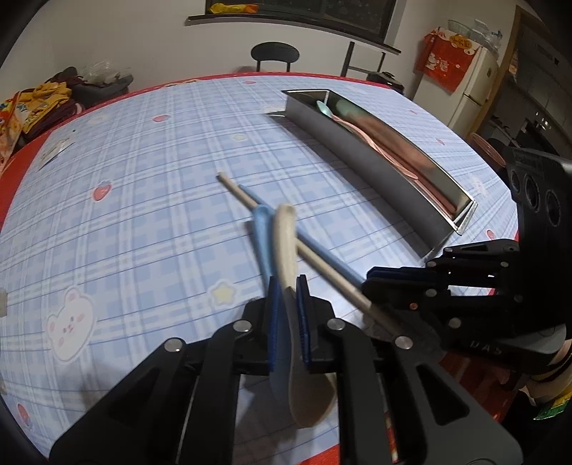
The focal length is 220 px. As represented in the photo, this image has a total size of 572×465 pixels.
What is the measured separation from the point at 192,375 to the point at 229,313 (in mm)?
70

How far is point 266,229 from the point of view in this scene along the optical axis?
0.545 ft

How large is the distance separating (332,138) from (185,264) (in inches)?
8.22

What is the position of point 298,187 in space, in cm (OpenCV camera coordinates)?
(1.2, -4.0, 20.8)

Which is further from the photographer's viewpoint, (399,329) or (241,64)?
(241,64)

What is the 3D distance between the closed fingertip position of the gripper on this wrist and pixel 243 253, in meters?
0.045

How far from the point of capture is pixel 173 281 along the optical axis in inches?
5.34

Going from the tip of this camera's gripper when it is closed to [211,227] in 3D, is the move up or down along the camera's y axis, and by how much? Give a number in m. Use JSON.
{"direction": "up", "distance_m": 0.037}

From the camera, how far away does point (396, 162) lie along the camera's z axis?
25.5 cm

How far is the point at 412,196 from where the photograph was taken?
0.599 feet

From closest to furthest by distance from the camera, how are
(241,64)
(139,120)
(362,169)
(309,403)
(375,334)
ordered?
1. (309,403)
2. (375,334)
3. (362,169)
4. (139,120)
5. (241,64)

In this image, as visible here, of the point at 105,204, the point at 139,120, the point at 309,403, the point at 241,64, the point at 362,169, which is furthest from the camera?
the point at 241,64

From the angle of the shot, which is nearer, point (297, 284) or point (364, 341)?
point (364, 341)

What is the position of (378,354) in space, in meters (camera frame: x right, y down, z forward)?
(0.033, 0.045, 0.066)

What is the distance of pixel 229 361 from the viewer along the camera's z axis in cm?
6.2

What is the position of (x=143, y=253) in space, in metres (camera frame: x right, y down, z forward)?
(-0.109, 0.018, 0.143)

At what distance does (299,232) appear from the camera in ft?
0.570

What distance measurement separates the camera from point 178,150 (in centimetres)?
22.1

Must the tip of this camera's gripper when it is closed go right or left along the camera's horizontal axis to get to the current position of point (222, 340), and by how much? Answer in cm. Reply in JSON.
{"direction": "left", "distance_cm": 2.3}

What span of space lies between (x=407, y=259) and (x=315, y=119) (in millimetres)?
194

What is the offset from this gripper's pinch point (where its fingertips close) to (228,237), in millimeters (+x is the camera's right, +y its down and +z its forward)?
(-44, -29, 33)

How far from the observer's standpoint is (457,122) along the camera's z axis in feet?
3.981

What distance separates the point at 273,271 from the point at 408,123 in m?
0.466

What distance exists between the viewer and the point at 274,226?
161 mm

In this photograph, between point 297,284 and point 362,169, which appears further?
point 362,169

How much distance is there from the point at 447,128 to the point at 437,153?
0.298m

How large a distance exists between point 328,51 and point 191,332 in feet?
5.233
